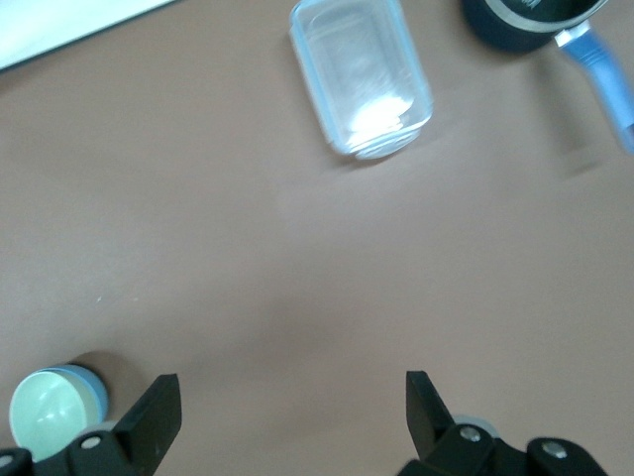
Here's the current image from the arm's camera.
The distance from the camera to the blue handle at 603,71 comes out to 17.7 inches.
The spot at pixel 594,341 lies at roughly 22.1 inches from the camera.
Looking through the camera, the spot at pixel 204,342 is about 23.3 inches away.
The spot at pixel 416,208 is at a depth of 22.1 inches.
The straight-line distance between the spot at pixel 314,302 and the blue handle at 603,71 is 18.5 inches.
The depth at the spot at pixel 256,180 is 22.4 inches.
In the real scene, the spot at pixel 474,214 and the spot at pixel 416,208 are separated by 3.3 inches, point to point.
